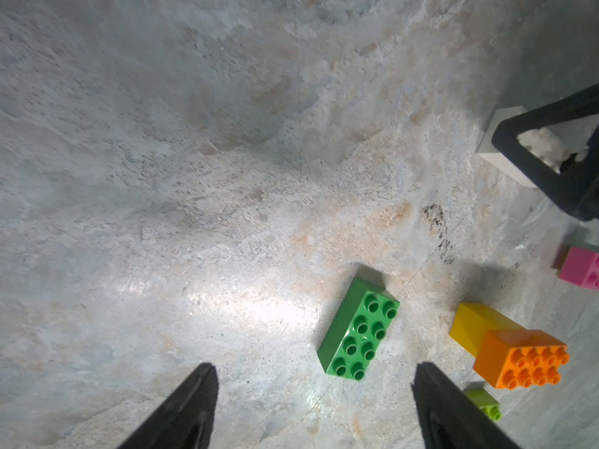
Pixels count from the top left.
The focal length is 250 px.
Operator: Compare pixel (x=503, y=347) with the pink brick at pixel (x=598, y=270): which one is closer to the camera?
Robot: Pixel (x=503, y=347).
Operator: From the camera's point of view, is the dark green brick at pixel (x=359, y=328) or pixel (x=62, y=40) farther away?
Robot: The dark green brick at pixel (x=359, y=328).
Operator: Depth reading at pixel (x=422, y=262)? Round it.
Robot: 20 cm.
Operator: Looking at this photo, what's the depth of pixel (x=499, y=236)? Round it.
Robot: 21 cm.
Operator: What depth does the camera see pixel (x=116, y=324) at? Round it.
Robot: 15 cm.
